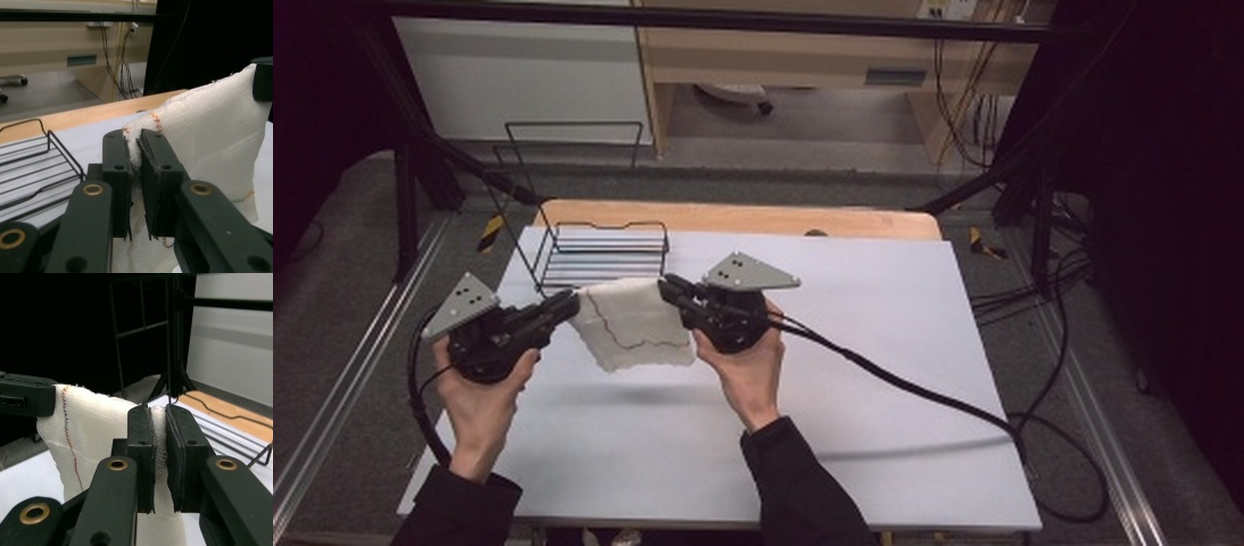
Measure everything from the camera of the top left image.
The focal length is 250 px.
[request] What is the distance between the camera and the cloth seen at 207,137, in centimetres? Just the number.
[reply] 14.2
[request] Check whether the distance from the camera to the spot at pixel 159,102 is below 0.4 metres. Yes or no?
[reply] no
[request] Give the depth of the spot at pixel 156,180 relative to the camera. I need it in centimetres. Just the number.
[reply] 8.0
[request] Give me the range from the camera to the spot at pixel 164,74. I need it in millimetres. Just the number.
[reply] 1582
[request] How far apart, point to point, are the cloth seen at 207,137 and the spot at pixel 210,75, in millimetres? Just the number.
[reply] 1589
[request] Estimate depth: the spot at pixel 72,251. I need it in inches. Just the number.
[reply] 1.9
